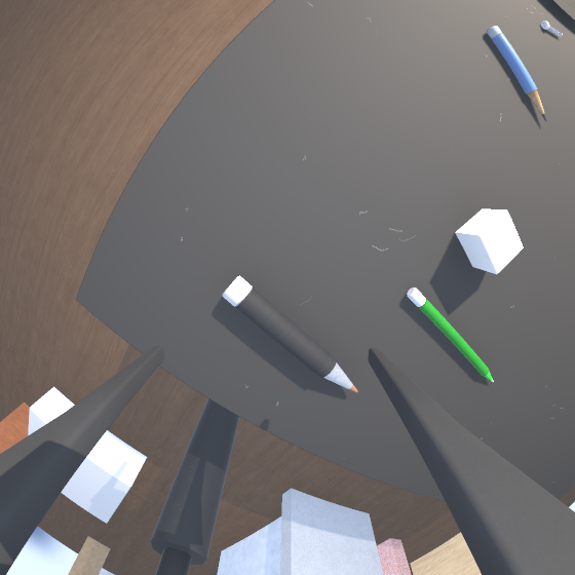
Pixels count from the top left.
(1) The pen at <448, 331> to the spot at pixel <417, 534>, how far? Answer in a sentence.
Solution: The pen at <448, 331> and the spot at pixel <417, 534> sit about 209.8 centimeters from each other.
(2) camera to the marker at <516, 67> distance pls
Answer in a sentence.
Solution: The depth of the marker at <516, 67> is 14.1 centimeters.
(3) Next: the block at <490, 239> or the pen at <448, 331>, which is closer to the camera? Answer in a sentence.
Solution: In this photo, of the block at <490, 239> and the pen at <448, 331>, the one closer to the camera is the block.
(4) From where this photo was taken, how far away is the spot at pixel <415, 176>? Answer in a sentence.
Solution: The distance between the lens and the spot at pixel <415, 176> is 18.0 centimeters.
